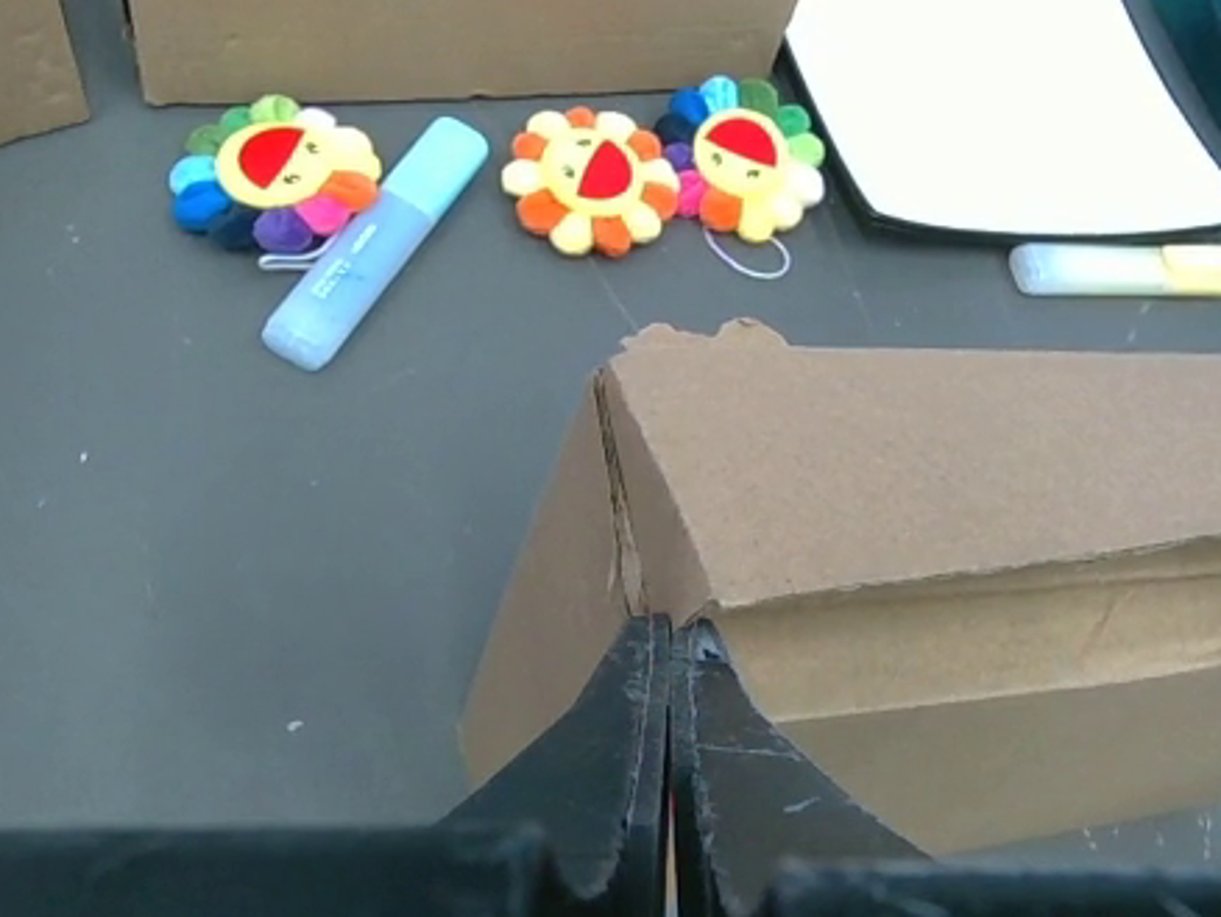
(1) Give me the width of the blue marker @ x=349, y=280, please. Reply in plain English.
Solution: I'd estimate 2 cm.
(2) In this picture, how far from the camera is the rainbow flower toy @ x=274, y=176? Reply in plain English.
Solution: I'd say 37 cm.
